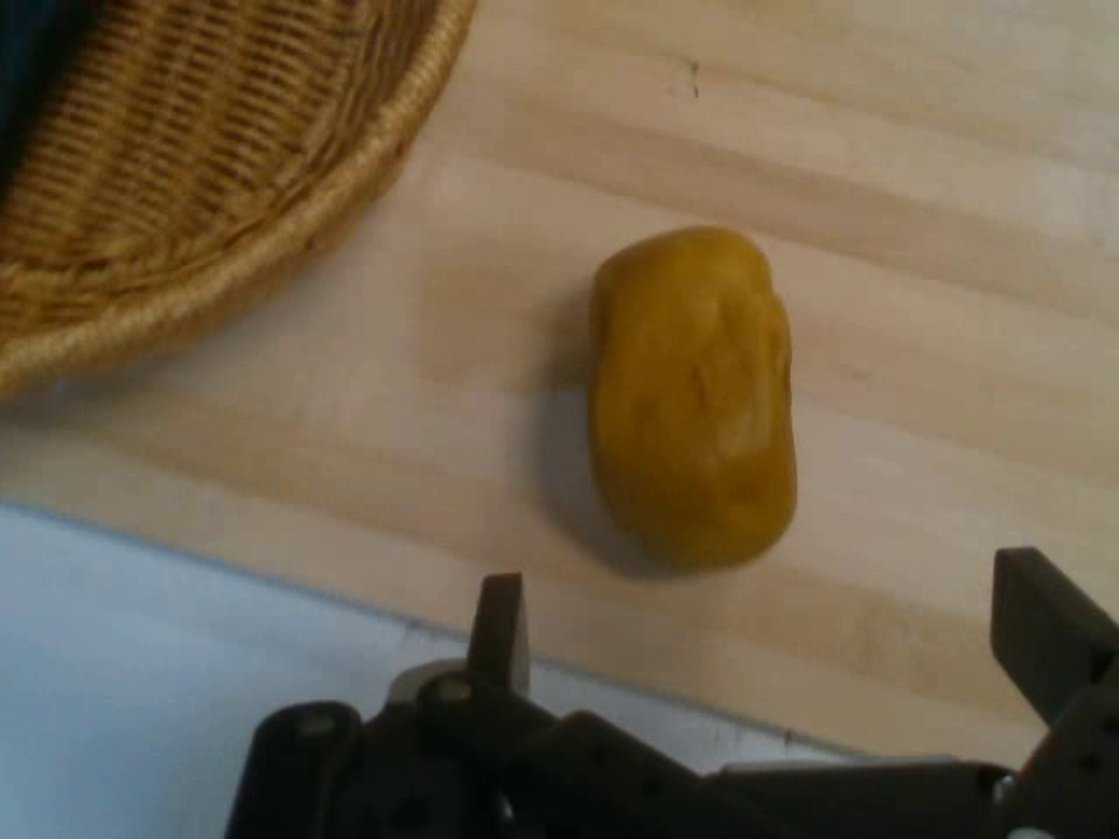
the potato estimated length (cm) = 8.5
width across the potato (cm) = 4.9
